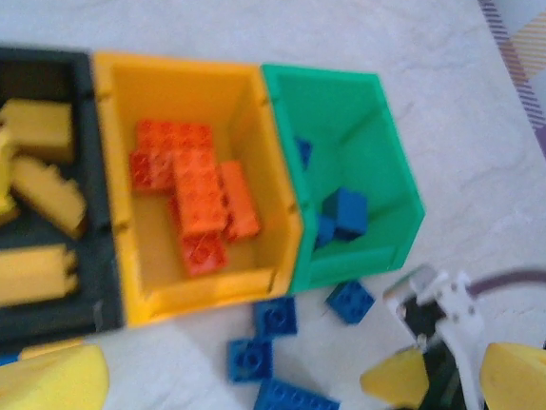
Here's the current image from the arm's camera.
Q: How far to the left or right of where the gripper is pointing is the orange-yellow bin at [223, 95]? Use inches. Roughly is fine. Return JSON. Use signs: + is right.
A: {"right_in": -2}
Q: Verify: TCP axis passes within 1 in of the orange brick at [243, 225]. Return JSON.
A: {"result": false}
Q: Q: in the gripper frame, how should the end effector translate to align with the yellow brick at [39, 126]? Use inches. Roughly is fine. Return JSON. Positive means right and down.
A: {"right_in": -7, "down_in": -1}
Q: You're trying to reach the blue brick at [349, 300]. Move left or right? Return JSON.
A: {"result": "right"}
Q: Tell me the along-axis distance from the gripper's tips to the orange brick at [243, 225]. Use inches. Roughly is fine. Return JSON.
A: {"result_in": 8}
